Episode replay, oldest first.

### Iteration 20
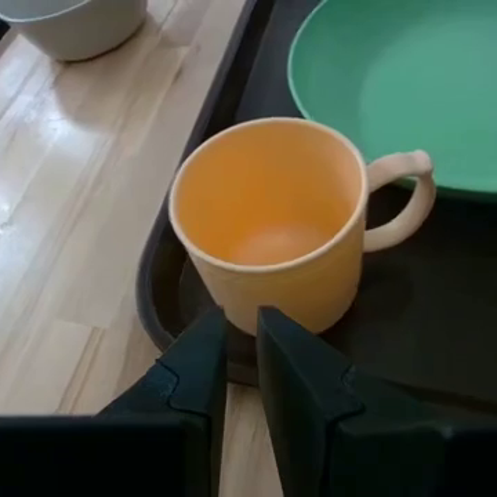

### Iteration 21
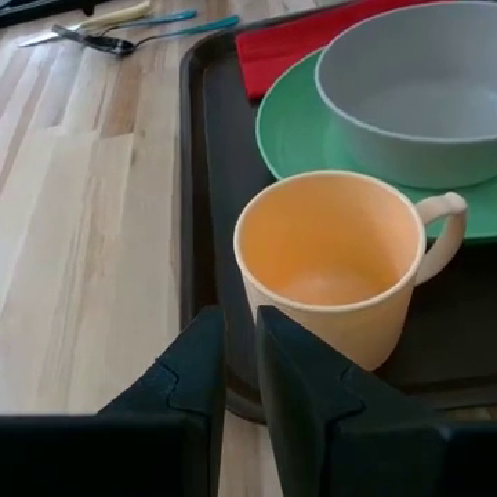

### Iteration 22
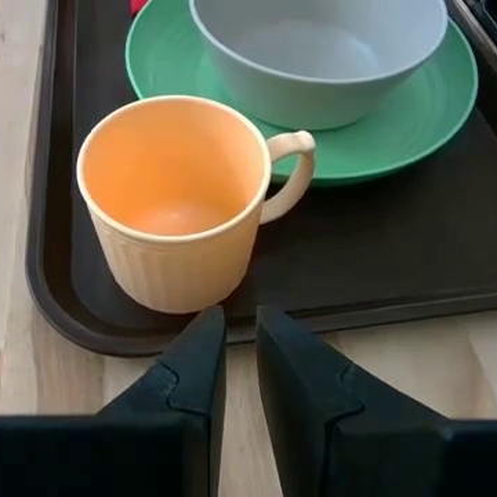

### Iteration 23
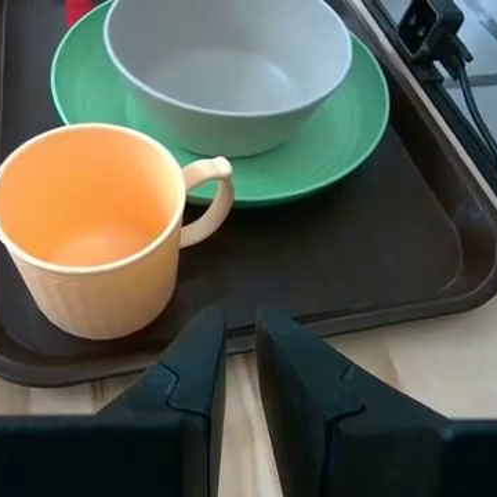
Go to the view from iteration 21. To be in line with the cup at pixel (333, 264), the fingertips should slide 65 mm right.
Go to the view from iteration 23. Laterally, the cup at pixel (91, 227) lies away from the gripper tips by 77 mm left.
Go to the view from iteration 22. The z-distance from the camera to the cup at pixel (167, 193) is 257 mm.
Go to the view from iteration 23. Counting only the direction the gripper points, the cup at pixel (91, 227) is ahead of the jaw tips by 153 mm.
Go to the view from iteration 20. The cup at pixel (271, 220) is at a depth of 257 mm.
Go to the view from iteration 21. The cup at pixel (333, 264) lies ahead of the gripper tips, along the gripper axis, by 150 mm.
